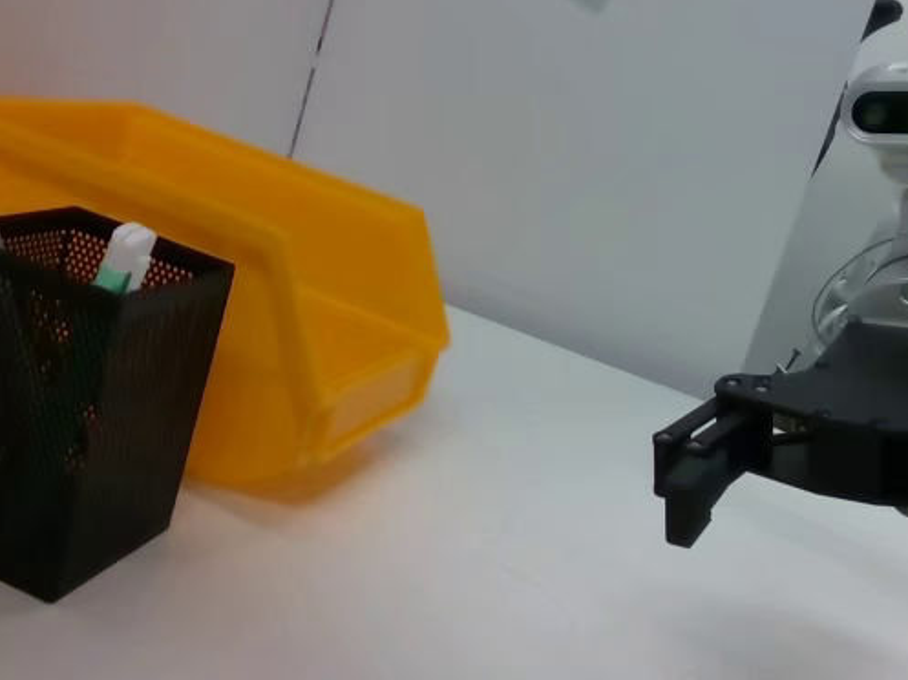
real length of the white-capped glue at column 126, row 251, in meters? 0.023 m.
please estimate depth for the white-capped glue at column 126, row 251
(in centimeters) 35.0 cm.
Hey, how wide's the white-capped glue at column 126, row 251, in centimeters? 1.4 cm.
